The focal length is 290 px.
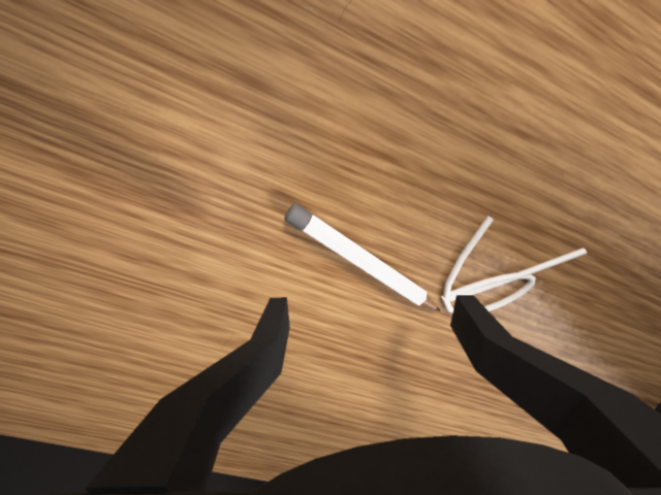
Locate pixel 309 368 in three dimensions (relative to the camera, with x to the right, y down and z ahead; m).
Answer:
(-0.014, 0.080, 0.190)

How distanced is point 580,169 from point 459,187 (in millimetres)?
54

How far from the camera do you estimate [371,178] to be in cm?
12.9

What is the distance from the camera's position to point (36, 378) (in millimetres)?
190

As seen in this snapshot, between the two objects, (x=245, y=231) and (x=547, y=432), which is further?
(x=547, y=432)

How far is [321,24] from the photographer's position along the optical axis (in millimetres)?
101

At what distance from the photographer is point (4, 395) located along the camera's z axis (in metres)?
0.20

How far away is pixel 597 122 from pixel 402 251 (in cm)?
9.5

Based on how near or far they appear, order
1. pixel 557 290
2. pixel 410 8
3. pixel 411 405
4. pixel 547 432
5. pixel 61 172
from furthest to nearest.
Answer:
1. pixel 547 432
2. pixel 411 405
3. pixel 557 290
4. pixel 61 172
5. pixel 410 8

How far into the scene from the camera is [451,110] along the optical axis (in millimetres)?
116

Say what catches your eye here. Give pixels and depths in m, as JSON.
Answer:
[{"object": "pencil", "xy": [356, 255], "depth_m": 0.138}]

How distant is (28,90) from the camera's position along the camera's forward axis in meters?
0.11

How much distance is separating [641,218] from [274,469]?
0.31 meters

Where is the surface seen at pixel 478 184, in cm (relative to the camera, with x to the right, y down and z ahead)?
(6.7, -2.9, 13.1)

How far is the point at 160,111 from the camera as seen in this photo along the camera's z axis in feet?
0.37

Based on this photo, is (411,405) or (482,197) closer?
(482,197)

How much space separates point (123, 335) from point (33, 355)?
63mm

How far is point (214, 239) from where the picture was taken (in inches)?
5.60
